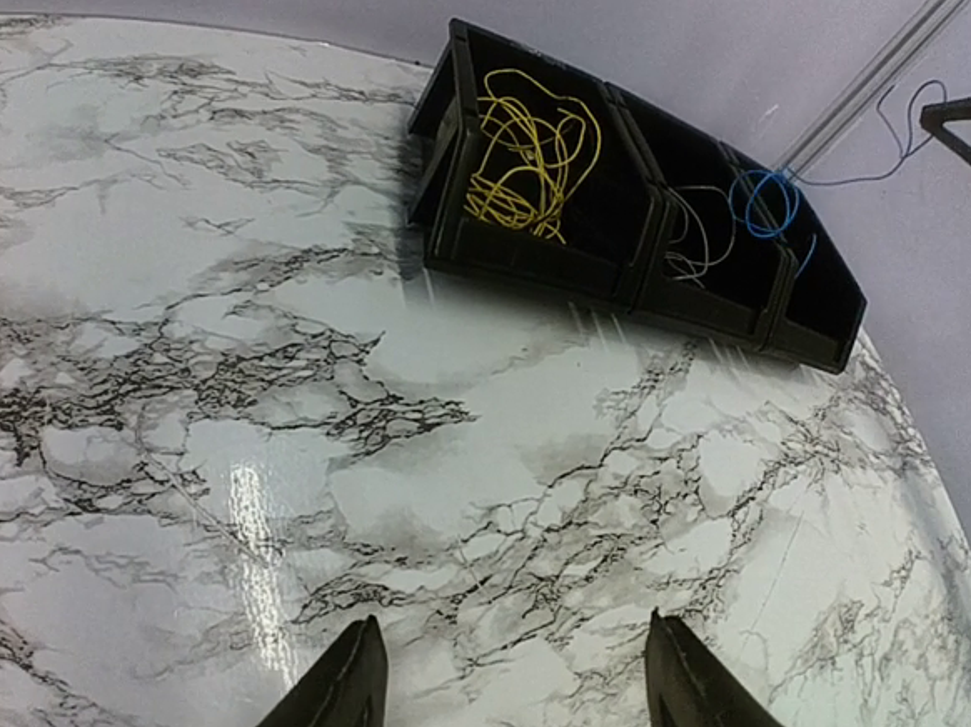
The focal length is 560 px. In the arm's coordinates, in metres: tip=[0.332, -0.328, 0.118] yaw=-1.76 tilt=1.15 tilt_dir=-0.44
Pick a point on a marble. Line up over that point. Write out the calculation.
Marble: pixel (254, 434)
Spot straight below the gripper: (365, 678)
Gap right in the image ≈ -0.054 m
Gap up in the image ≈ 0.084 m
Image right, in the arm's axes = (cos(yaw), sin(yaw)) = (cos(-1.76), sin(-1.76)) = (-0.188, -0.982)
Image up, in the arm's axes = (-sin(yaw), cos(yaw)) = (0.982, -0.188)
Move = gap right × image right + gap up × image up = -0.054 × (-0.188, -0.982) + 0.084 × (0.982, -0.188) = (0.093, 0.037) m
New position = tip + move = (0.332, -0.328) + (0.093, 0.037) = (0.425, -0.291) m
Length of the move = √(0.093² + 0.037²) = 0.100 m
Lined up already (within 0.02 m)? 0.100 ≥ 0.02, so no
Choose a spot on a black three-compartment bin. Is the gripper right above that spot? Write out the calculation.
Black three-compartment bin: pixel (773, 302)
Spot straight below the gripper: (365, 678)
Gap right in the image ≈ 0.230 m
Gap up in the image ≈ 0.227 m
Image right, in the arm's axes = (cos(yaw), sin(yaw)) = (cos(-1.76), sin(-1.76)) = (-0.188, -0.982)
Image up, in the arm's axes = (-sin(yaw), cos(yaw)) = (0.982, -0.188)
Move = gap right × image right + gap up × image up = 0.230 × (-0.188, -0.982) + 0.227 × (0.982, -0.188) = (0.180, -0.269) m
New position = tip + move = (0.332, -0.328) + (0.180, -0.269) = (0.512, -0.597) m
Length of the move = √(0.180² + (-0.269)²) = 0.324 m
Lined up (within 0.02 m)? 0.324 ≥ 0.02, so no
